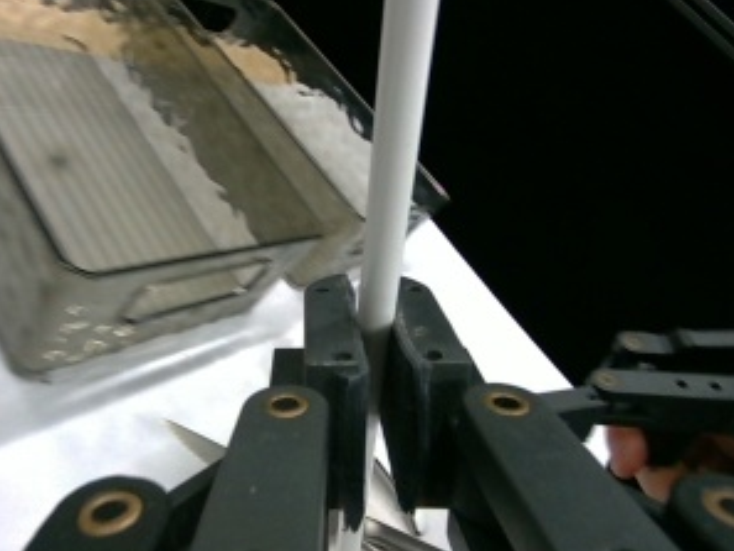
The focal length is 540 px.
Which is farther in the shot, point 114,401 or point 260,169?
point 260,169

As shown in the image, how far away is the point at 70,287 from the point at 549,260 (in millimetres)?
1100

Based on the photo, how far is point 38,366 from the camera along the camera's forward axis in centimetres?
21.5

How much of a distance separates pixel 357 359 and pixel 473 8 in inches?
46.93

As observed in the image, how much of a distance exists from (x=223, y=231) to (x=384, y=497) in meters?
0.19

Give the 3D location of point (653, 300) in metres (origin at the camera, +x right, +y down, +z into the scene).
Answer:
(0.559, 0.049, 1.103)

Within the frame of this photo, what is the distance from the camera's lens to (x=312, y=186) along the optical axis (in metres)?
0.35

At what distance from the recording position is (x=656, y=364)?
0.646ft

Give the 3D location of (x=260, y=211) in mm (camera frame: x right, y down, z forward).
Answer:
(-65, -39, 321)

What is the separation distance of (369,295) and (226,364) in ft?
0.74

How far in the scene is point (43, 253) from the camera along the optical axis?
181 millimetres

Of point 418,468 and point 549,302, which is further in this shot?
point 549,302

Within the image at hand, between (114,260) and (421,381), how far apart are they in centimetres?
25.6

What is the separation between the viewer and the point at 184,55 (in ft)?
1.11

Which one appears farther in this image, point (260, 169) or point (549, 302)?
point (549, 302)

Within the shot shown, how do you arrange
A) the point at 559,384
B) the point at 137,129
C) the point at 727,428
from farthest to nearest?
1. the point at 559,384
2. the point at 137,129
3. the point at 727,428

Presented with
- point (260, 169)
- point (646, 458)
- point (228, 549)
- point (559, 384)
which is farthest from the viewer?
point (559, 384)

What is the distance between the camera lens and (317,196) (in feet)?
1.14

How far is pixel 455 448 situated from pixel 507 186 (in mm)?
1148

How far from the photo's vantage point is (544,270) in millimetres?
1177

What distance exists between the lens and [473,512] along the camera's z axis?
0.07 m

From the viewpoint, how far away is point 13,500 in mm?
187

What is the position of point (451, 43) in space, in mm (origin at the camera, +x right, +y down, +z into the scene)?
(173, -486, 1145)
